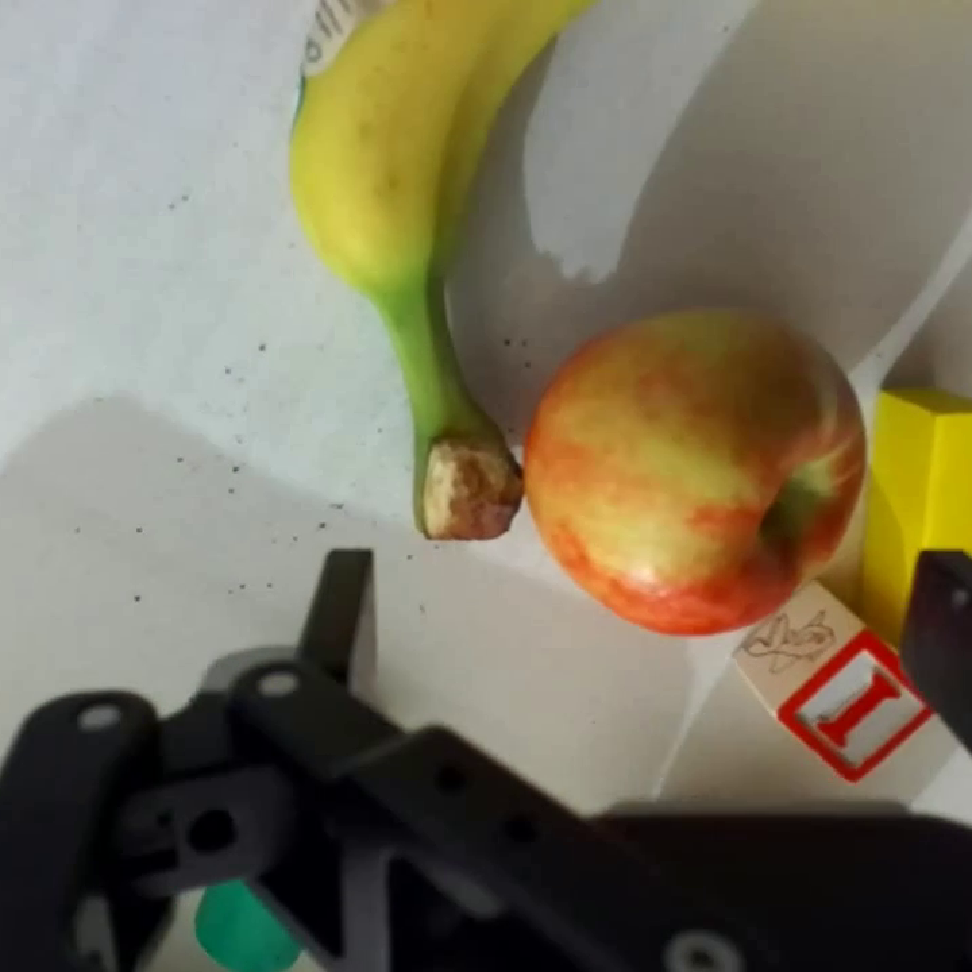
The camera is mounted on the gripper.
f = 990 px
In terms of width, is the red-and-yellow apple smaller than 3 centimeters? no
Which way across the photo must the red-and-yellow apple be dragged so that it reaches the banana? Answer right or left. left
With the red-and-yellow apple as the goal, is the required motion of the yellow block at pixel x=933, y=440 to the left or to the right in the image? left
